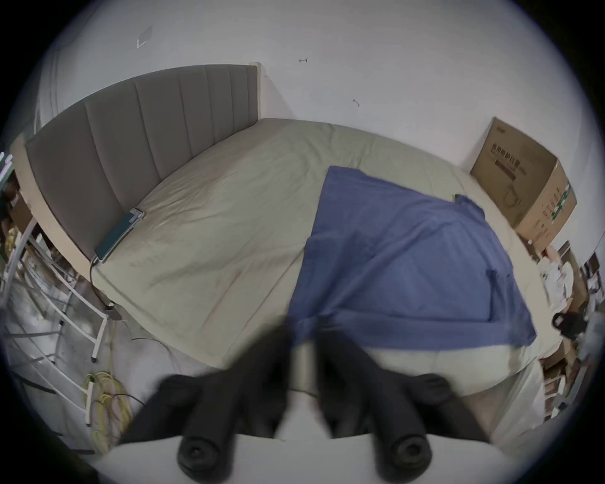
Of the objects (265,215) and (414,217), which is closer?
(265,215)

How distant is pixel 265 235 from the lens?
0.310 m

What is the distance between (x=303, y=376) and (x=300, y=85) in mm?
1237

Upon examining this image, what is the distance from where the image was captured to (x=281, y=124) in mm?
832

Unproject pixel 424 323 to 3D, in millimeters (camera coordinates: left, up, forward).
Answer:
(-190, -125, 220)

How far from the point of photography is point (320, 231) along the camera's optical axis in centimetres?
32.4

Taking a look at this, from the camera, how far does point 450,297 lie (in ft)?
0.819

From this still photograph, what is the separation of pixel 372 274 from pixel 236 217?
0.270m

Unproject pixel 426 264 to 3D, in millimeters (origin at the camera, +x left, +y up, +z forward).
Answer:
(-242, -42, 296)

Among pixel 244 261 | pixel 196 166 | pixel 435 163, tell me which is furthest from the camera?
pixel 435 163

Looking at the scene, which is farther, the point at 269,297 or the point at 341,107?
the point at 341,107

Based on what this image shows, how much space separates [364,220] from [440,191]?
430mm

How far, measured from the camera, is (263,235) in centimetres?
31.0

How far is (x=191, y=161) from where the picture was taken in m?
0.513

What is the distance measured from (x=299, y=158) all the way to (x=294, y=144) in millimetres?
140

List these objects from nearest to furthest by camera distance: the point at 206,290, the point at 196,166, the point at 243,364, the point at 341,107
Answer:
the point at 243,364, the point at 206,290, the point at 196,166, the point at 341,107

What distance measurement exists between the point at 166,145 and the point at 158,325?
51.7cm

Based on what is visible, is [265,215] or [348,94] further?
[348,94]

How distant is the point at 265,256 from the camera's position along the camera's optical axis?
0.280 metres

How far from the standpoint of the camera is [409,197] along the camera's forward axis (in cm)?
44.3

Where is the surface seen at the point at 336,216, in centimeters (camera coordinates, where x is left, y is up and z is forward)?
(-6.7, 5.2, 35.5)

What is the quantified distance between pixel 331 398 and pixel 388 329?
0.191 m

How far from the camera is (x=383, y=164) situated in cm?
56.9
